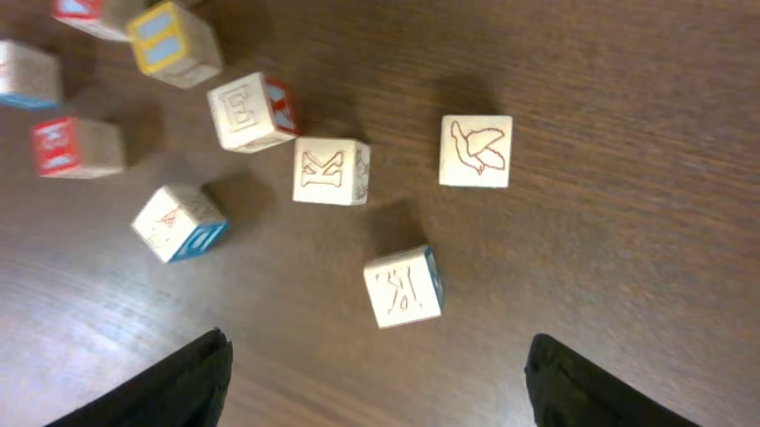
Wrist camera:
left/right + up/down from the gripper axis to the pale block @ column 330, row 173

left: 2.2 cm, up: 1.2 cm

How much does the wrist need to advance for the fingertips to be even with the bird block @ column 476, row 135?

approximately 9.3 cm

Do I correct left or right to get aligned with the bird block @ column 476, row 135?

right

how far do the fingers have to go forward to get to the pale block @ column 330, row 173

approximately 10.2 cm

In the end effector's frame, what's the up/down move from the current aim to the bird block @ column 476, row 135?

up: 3.2 cm

